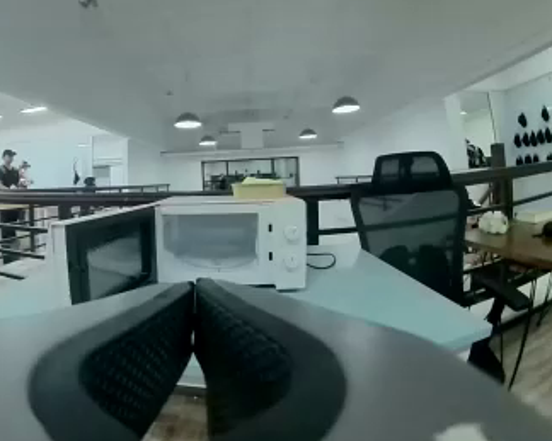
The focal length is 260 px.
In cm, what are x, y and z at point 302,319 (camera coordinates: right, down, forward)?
(0.9, 3.2, 8.6)

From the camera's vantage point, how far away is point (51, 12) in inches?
59.52

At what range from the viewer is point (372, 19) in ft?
9.679

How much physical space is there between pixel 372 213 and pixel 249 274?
80.9 cm

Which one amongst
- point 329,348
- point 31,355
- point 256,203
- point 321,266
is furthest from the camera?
point 321,266

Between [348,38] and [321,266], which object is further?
[348,38]

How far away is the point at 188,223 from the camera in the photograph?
2.696 feet

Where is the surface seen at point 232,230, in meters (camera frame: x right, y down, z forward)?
(-0.140, 0.036, 0.857)

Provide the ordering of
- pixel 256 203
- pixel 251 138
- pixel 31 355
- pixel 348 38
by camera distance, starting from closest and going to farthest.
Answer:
pixel 31 355
pixel 256 203
pixel 348 38
pixel 251 138

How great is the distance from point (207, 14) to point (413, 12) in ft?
9.319

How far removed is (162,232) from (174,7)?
10.203 feet

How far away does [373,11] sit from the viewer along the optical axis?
2.794m

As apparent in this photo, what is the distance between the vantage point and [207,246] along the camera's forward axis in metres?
0.859

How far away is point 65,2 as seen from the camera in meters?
1.512

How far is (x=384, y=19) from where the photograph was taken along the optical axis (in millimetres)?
2947

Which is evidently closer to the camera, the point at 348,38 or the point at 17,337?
the point at 17,337

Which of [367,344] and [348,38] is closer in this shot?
[367,344]

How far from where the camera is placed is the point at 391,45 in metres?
3.469

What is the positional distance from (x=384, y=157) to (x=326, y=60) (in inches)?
131.67

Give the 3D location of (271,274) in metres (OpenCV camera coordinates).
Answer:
(-0.011, 0.170, 0.840)

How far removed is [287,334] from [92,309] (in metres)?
0.061

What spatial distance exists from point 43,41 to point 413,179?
3867 millimetres

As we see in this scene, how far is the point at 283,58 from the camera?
370.6 cm
